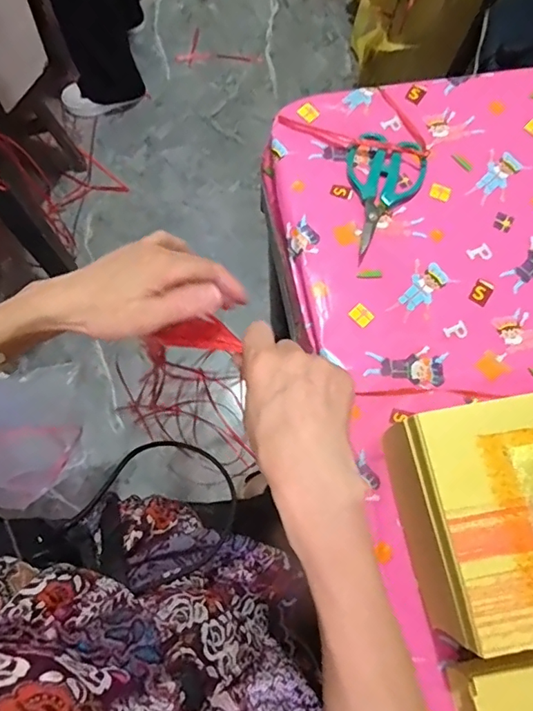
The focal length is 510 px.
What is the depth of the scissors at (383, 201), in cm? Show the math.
Opposite edges: (348, 150), (362, 260)
Actual size parallel to the image plane ≈ 11.7 cm
Size in pixels = √((362 - 348)² + (260 - 150)²) = 111 px
Depth = focal length · actual size / size in pixels = 510 · 11.7 / 111 = 53.8 cm
